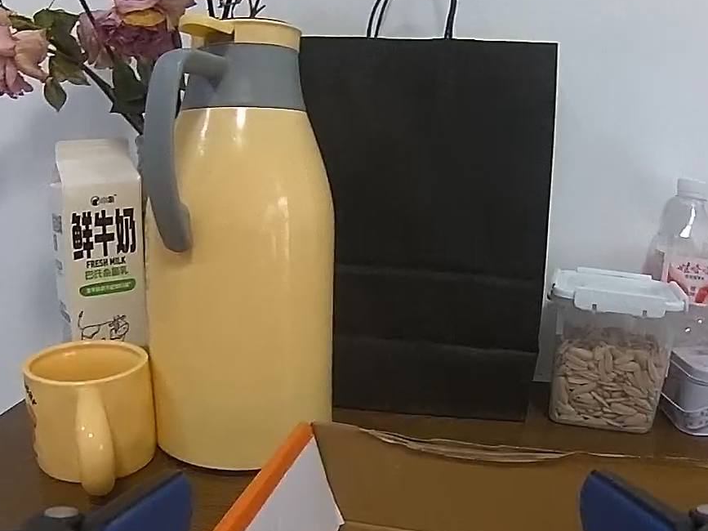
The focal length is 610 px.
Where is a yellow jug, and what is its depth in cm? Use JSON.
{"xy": [235, 182], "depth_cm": 37.7}
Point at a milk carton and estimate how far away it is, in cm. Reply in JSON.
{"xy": [95, 189], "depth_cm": 46.6}
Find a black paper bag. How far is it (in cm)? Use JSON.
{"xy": [434, 138], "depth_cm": 49.7}
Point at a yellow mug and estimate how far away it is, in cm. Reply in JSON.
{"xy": [86, 392], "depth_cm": 35.5}
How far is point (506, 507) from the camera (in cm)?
33.4
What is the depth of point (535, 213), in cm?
49.3
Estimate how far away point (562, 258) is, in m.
0.62
